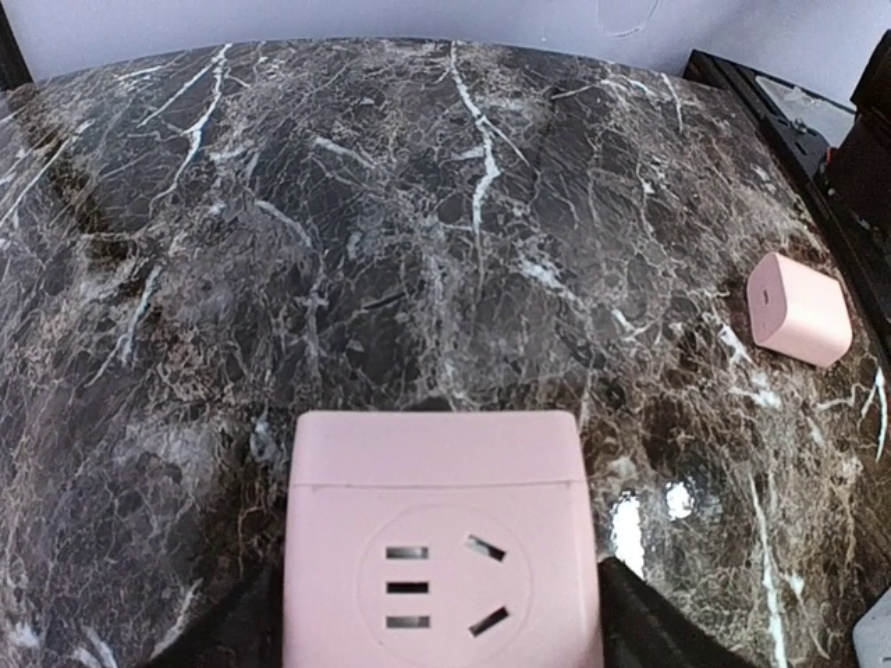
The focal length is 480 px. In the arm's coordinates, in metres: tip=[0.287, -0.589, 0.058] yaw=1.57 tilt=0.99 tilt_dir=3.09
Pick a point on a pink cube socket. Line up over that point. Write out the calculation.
Pink cube socket: pixel (799, 316)
Where the gripper would land: (445, 589)
Error right in the picture: about 0.151 m
Error up in the picture: about 0.086 m
Picture right, in the arm's axes = (cos(yaw), sin(yaw)) = (cos(1.57), sin(1.57)) = (0.001, 1.000)
Picture up, in the arm's axes = (-sin(yaw), cos(yaw)) = (-1.000, 0.001)
Move = error right * picture right + error up * picture up = 0.151 * (0.001, 1.000) + 0.086 * (-1.000, 0.001) = (-0.086, 0.151) m
Target = tip + move = (0.287, -0.589) + (-0.086, 0.151) = (0.201, -0.438) m
Distance to move = sqrt((-0.086)^2 + 0.151^2) = 0.174 m
Already lined up (within 0.02 m)? 0.174 >= 0.02, so no
